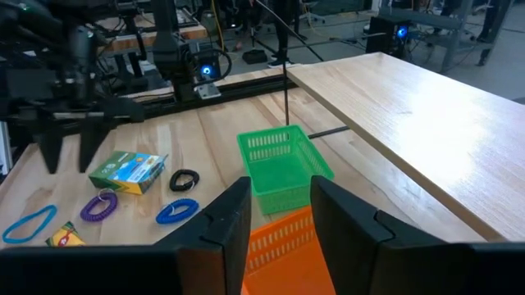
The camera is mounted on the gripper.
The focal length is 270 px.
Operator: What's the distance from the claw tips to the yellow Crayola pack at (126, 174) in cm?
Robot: 40.0 centimetres.
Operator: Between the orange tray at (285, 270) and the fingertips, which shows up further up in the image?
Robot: The fingertips.
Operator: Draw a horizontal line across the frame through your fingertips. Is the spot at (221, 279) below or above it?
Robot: Below.
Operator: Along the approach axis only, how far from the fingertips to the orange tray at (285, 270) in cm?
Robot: 14.2 centimetres.
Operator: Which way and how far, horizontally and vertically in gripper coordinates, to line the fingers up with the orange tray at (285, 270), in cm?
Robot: Right: 1.7 centimetres, down: 18.6 centimetres.
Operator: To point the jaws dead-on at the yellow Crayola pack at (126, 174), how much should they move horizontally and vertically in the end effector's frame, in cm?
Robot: Left: 23.1 centimetres, down: 14.0 centimetres.
